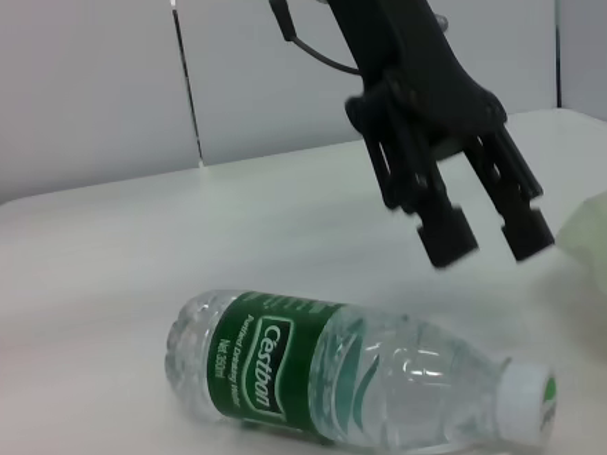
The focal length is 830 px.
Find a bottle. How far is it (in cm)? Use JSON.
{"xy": [345, 372], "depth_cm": 35.4}
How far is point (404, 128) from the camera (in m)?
0.37
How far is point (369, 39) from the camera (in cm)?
39.0
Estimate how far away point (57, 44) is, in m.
0.78
